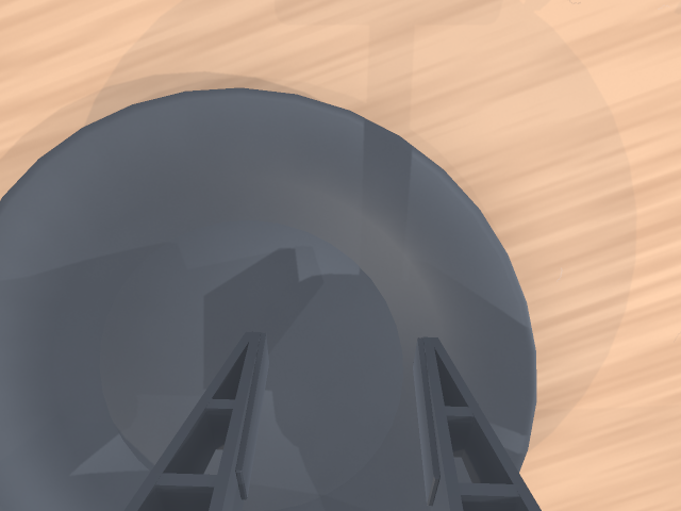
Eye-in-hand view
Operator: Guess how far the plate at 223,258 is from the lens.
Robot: 20 cm.
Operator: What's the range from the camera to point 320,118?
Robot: 17 cm.
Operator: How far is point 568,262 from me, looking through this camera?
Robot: 20 cm.
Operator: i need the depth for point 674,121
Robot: 19 cm.
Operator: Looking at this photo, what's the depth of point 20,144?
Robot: 20 cm.
